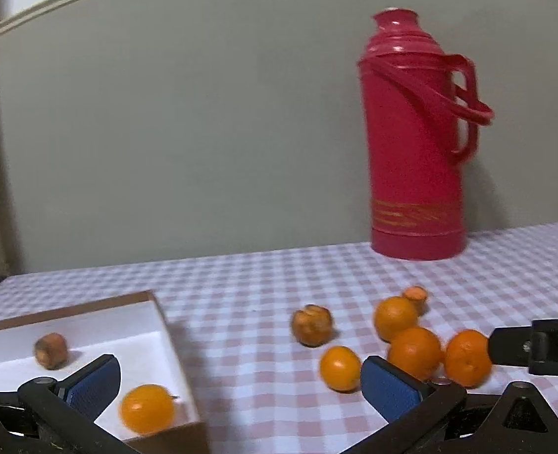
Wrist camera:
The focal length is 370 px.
the spot at pixel [487, 411] further than 5.9cm from cam
Return a boolean. true
Which object, the spot at pixel [195, 301] or the spot at pixel [332, 266], has more distance to the camera? spot at pixel [332, 266]
Which object has the greater depth, the spot at pixel [222, 56] or the spot at pixel [413, 122]? spot at pixel [222, 56]
